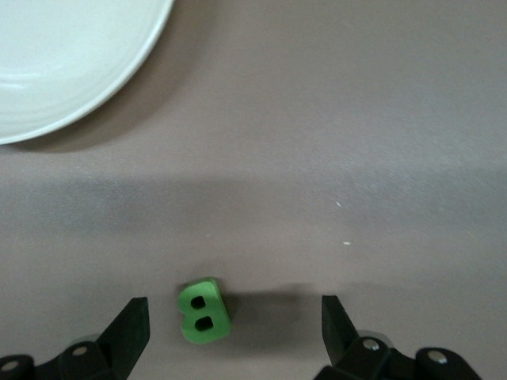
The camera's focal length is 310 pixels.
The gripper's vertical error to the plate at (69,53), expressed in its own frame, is 13 centimetres up.
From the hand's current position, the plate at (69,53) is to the left.
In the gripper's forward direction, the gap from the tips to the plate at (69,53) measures 2 centimetres.
